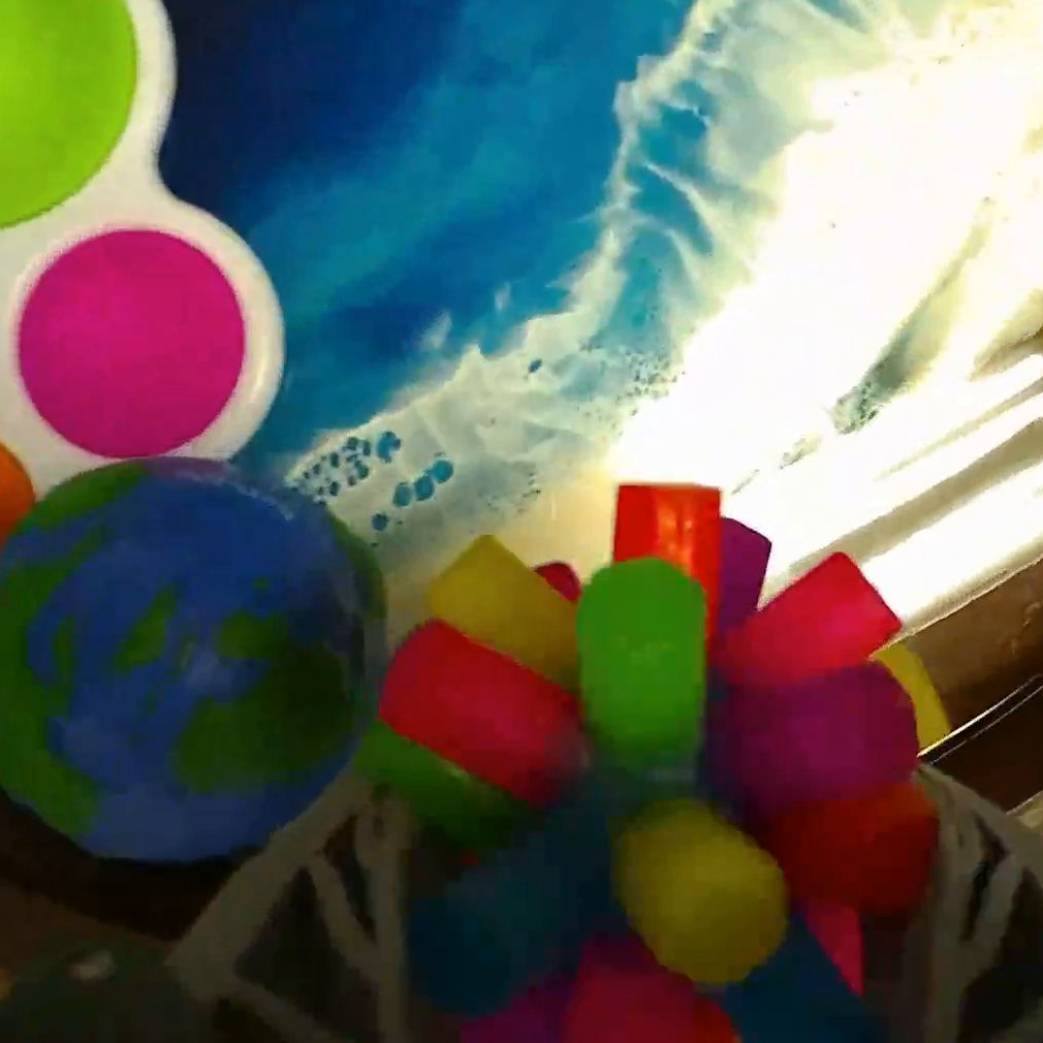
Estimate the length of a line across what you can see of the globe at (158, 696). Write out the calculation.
Physical span ~ 6.0 cm
Endpoints: (102, 857), (238, 470)
Apparent span = sqrt((238 - 102)**2 + (857 - 470)**2) = 410 px
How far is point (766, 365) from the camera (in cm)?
20.5
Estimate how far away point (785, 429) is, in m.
0.21
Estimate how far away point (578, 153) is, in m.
0.20
